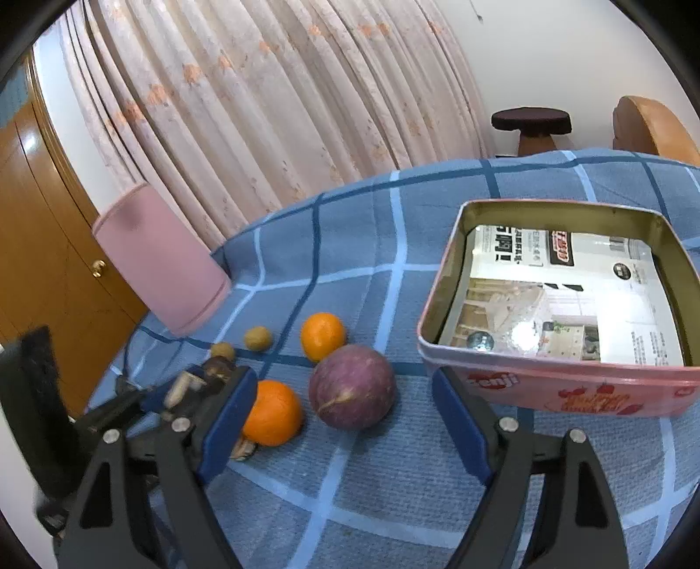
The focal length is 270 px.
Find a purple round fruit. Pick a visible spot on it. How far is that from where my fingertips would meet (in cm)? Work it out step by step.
Where the fingertips would meet: at (343, 373), depth ≈ 12.9 cm
Purple round fruit: at (352, 386), depth ≈ 13.2 cm
Forward = object depth - fingertip depth = 13.2 - 12.9 = 0.3 cm
Right of the fingertips ≈ 0.5 cm
Down from the fingertips ≈ 0.8 cm
Total distance = sqrt(forward^2 + right^2 + down^2) = sqrt(0.3^2 + 0.5^2 + 0.8^2) = 1.0 cm
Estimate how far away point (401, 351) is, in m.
0.18
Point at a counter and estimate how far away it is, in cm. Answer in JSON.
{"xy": [359, 495], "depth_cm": 12.0}
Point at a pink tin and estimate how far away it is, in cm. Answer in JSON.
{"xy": [556, 385], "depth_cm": 9.0}
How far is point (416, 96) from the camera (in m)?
1.26
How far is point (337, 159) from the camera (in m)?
1.14
